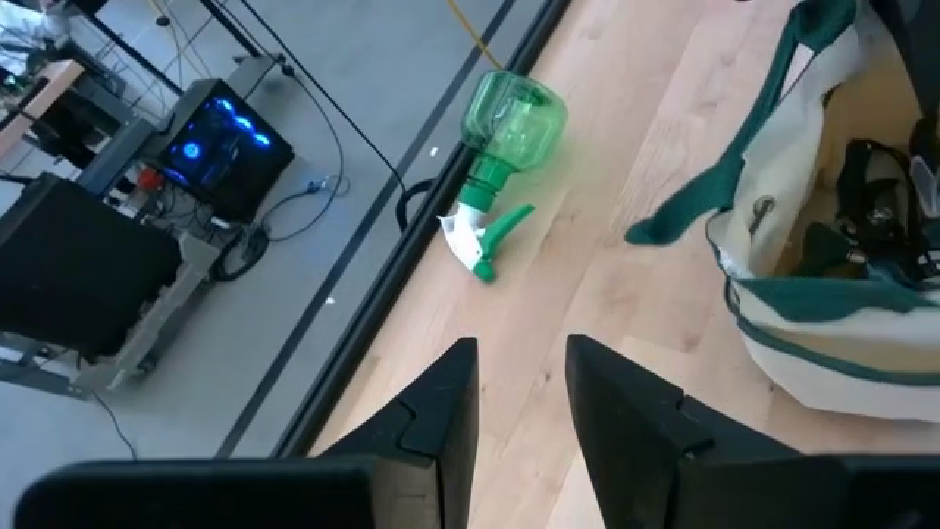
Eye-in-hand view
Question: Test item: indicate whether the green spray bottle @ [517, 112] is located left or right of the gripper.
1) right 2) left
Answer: 1)

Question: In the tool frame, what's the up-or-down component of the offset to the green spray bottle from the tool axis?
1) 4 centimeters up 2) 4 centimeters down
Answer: 1)

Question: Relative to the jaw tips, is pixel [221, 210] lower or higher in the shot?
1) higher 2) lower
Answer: 1)

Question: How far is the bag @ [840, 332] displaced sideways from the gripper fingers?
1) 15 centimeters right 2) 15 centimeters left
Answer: 1)

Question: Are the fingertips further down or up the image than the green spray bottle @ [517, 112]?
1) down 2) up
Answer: 1)

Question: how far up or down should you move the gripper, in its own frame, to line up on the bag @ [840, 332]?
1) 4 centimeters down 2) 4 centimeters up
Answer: 1)

